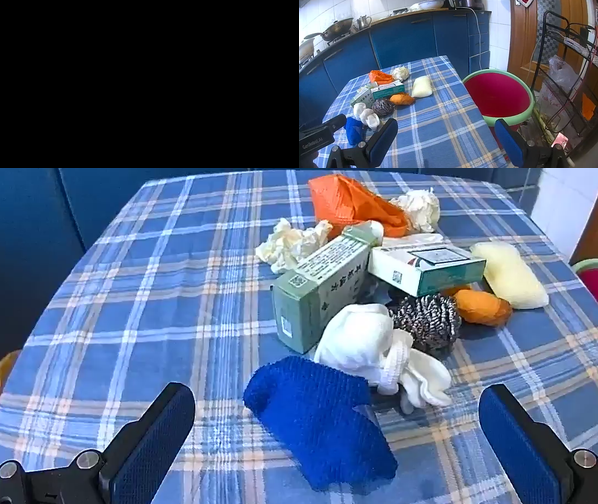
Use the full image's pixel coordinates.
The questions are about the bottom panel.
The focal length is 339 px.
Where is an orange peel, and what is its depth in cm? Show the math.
Position in the image: (485, 308)
Edge pixels: (474, 324), (479, 290)
Size in pixels = √((479 - 474)² + (324 - 290)²) = 34 px
Physical size ≈ 2.5 cm
Depth = focal length · physical size / size in pixels = 339 · 2.5 / 34 = 24.9 cm
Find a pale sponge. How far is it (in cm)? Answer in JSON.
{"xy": [509, 273], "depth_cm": 28.1}
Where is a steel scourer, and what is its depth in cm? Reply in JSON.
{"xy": [427, 318], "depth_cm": 21.5}
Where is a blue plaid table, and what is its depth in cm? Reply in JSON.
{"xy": [171, 329], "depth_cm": 24.4}
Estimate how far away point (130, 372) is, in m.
0.210
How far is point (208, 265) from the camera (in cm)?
30.4
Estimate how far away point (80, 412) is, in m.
0.178
